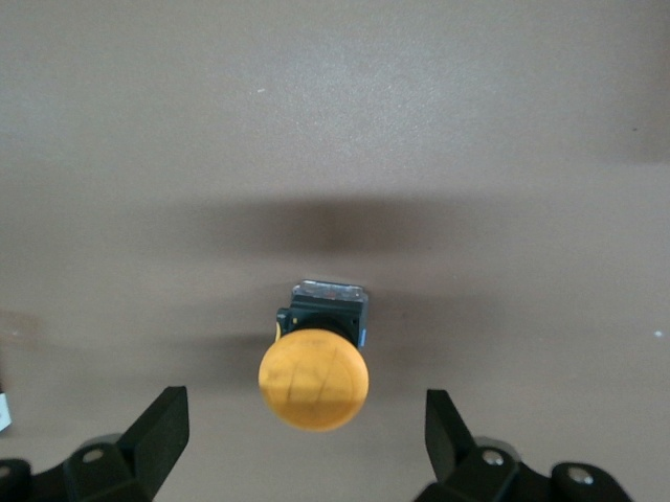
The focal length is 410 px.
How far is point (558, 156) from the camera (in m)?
0.194
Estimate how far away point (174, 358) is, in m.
0.227
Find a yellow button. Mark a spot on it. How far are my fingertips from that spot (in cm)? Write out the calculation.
Where the fingertips would meet: at (310, 399), depth ~ 16.4 cm
Yellow button: at (312, 373), depth ~ 14.1 cm
Ahead = object depth - fingertip depth = 14.1 - 16.4 = -2.3 cm
Right of the fingertips ~ 0.2 cm
Down from the fingertips ~ -1.7 cm
Straight-line distance = sqrt(ahead**2 + right**2 + down**2) = sqrt((-2.3)**2 + 0.2**2 + (-1.7)**2) = 2.9 cm
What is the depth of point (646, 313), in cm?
20.9
